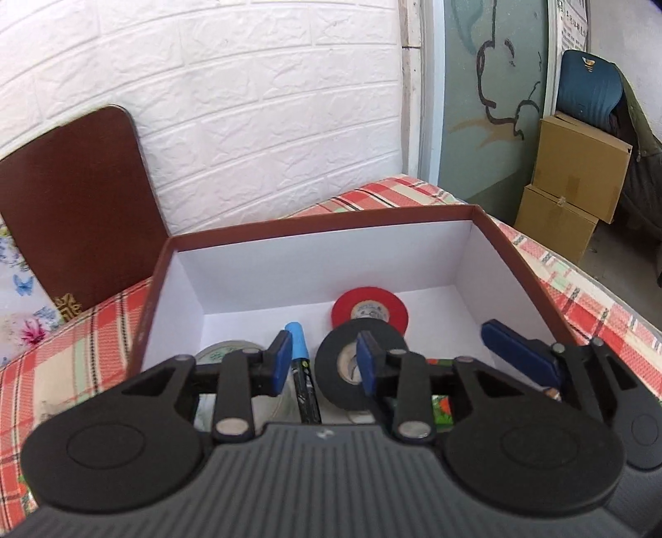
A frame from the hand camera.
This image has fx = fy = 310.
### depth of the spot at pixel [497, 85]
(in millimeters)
638 mm

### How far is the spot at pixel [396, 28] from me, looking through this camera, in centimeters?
41.9 cm

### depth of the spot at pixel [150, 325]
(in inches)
7.1 in

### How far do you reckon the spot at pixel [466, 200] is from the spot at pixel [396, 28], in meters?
0.523 m

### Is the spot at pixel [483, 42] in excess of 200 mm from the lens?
yep

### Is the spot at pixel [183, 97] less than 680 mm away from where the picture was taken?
yep

